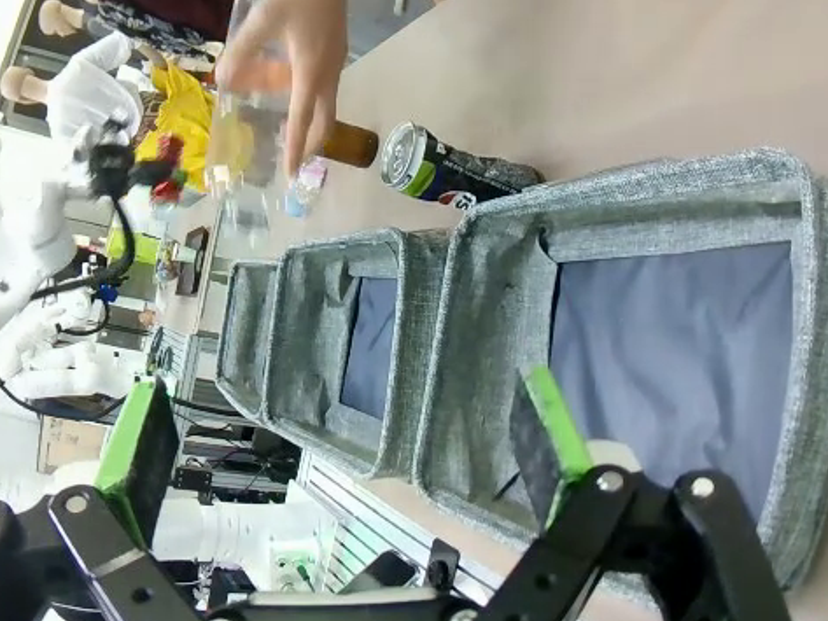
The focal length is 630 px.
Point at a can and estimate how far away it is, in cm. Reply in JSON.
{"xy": [422, 167], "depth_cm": 47.1}
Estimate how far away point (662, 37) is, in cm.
41.0
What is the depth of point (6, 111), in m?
5.43
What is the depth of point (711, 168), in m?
0.27
